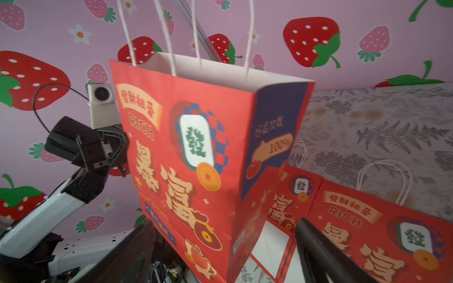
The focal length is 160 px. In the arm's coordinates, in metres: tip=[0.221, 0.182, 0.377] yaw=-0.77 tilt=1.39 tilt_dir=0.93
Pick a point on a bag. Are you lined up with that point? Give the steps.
Bag: pixel (196, 158)
Where the gripper would land if it went straight down: below the image
Gap right in the image ≈ -0.019 m
Gap up in the image ≈ 0.051 m
Image right, in the arm's axes = (cos(yaw), sin(yaw)) = (cos(-0.77), sin(-0.77)) = (0.718, -0.696)
Image up, in the arm's axes = (-sin(yaw), cos(yaw)) = (0.696, 0.718)
Move = gap right * image right + gap up * image up = -0.019 * (0.718, -0.696) + 0.051 * (0.696, 0.718) = (0.022, 0.050) m
Goal = tip + move = (0.221, 0.182) + (0.022, 0.050) = (0.243, 0.232) m
Length of the move = sqrt(0.022^2 + 0.050^2) = 0.055 m
Lined up (within 0.02 m)? 0.055 >= 0.02, so no
